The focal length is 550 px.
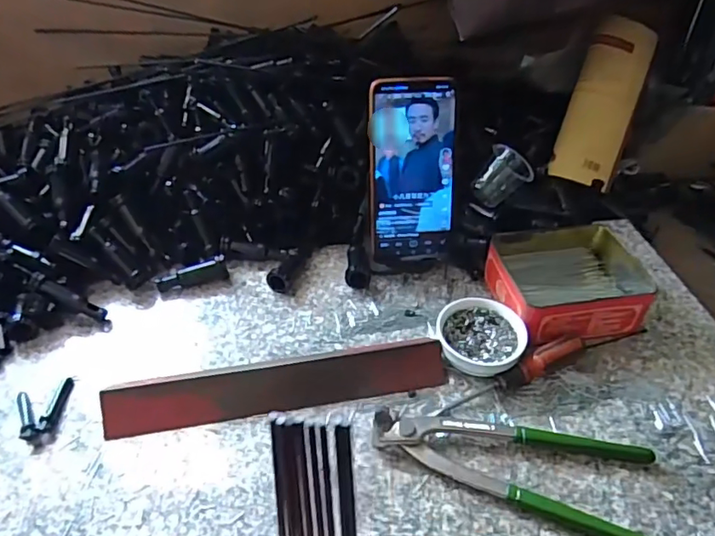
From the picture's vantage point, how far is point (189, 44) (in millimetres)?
660

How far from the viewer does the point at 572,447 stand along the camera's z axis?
1.343 feet

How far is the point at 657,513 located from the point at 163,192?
0.512 m

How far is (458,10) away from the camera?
0.582m

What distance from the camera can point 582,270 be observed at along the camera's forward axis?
560 mm

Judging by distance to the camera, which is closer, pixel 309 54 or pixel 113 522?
pixel 113 522

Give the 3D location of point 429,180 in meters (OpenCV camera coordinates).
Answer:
(0.067, -0.081, 0.511)

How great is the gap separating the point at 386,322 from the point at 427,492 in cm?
16.0

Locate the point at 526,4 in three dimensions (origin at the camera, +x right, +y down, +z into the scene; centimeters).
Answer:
(18.4, -28.7, 60.0)

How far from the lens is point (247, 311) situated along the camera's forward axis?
50.9 centimetres

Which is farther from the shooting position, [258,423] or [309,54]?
[309,54]

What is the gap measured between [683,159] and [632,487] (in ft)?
1.616

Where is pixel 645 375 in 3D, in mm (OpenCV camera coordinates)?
(241, 90, 460)

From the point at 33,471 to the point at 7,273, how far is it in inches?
7.76

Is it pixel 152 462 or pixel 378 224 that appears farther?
pixel 378 224

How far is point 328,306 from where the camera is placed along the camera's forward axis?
513mm

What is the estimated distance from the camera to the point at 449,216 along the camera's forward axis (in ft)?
1.717

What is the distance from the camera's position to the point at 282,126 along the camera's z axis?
59.4 cm

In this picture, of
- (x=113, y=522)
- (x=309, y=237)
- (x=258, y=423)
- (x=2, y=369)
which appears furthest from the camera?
(x=309, y=237)

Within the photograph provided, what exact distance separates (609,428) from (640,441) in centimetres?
2.2

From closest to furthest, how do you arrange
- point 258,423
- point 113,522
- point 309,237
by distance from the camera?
point 113,522
point 258,423
point 309,237

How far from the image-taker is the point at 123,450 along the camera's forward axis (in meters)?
0.402

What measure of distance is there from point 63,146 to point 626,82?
63.6cm
